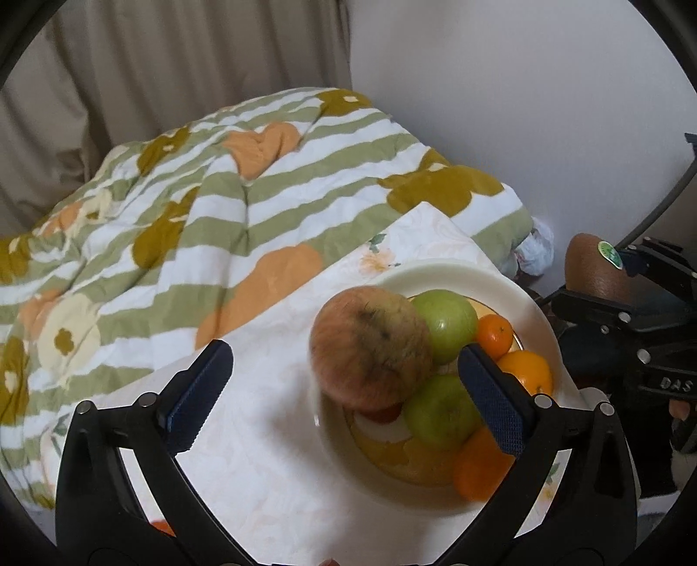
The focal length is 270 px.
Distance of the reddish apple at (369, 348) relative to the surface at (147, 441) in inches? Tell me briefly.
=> About 3.9 inches, straight-line.
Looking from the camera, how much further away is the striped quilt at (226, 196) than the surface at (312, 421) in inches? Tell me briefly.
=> Roughly 13.4 inches farther from the camera.
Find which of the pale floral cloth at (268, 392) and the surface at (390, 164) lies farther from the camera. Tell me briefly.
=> the surface at (390, 164)
